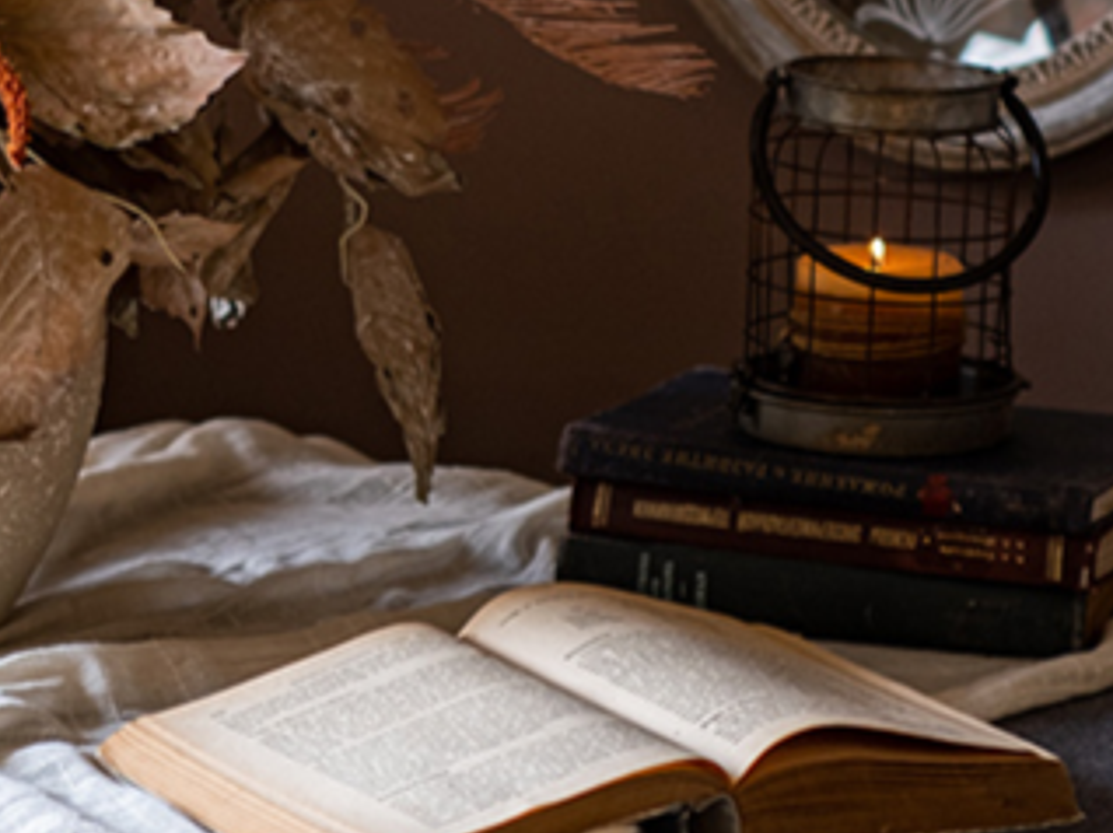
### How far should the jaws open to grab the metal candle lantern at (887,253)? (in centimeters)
about 9.7 centimeters

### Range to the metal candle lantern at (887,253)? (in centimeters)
about 171.6 centimeters

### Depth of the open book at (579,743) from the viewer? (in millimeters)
about 1490 millimeters

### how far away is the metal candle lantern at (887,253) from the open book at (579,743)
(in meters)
about 0.302 meters

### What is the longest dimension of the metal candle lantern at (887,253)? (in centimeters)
about 14.8 centimeters

